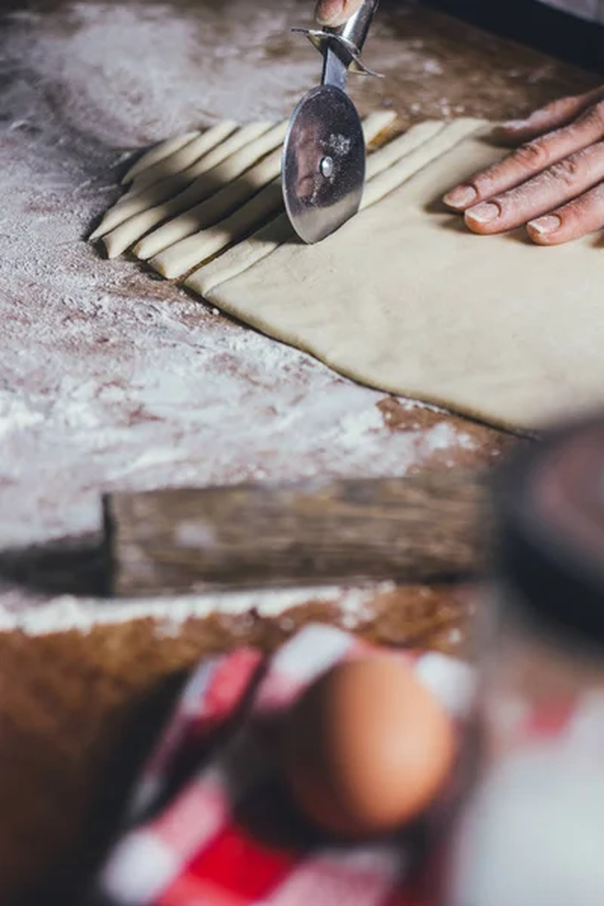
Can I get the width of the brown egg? 2.0 inches
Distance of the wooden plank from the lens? 25.4 inches
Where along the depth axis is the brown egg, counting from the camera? 20.5 inches
